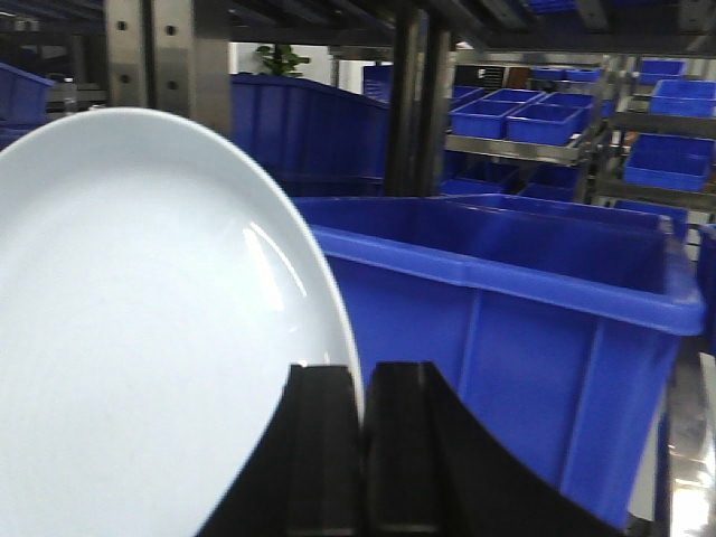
### How far is the spot at pixel (x=437, y=407) from me, looking through this camera?
Roughly 96 mm.

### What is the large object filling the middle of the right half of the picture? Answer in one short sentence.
It is a large blue bin with an open top.

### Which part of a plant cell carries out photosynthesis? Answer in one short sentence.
Photosynthesis takes place in the chloroplasts.

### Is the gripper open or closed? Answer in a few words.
Closed, or nearly so.

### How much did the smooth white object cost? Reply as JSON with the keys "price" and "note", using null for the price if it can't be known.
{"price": null, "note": "The photo doesn't show what the white object cost, so I can't tell."}

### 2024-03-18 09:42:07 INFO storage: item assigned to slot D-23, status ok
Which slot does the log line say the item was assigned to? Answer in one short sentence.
The item was assigned to slot D-23.

